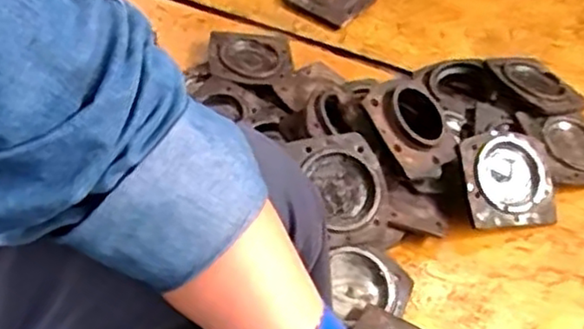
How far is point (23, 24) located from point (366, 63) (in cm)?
115.4

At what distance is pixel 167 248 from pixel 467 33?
132.5 cm

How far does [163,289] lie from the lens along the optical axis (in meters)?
0.367

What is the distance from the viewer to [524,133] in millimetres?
1192

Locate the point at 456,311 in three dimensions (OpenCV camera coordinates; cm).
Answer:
(23.9, 21.5, 96.7)

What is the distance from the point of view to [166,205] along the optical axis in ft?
1.109

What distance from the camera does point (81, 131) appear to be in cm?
29.5

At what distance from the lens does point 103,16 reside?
0.308 metres

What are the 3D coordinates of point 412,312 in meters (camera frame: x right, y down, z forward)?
(0.172, 0.214, 0.949)

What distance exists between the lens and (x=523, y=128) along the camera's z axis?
3.975 feet

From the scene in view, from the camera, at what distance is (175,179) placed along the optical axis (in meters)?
0.339

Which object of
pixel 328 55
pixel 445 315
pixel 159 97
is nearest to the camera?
pixel 159 97

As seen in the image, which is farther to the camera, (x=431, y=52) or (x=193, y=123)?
(x=431, y=52)

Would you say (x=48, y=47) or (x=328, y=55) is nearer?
(x=48, y=47)

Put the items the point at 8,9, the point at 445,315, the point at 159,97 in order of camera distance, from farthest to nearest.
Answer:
the point at 445,315
the point at 159,97
the point at 8,9

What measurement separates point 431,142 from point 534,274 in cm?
25.6

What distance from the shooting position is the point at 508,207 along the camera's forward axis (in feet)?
3.516

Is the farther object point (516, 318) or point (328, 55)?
point (328, 55)

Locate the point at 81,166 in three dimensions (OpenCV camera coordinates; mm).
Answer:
(-102, 1, 315)

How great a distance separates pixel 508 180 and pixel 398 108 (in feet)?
0.699

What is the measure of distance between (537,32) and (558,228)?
62.4cm

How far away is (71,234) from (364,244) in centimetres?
63.9

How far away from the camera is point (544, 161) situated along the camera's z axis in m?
1.151
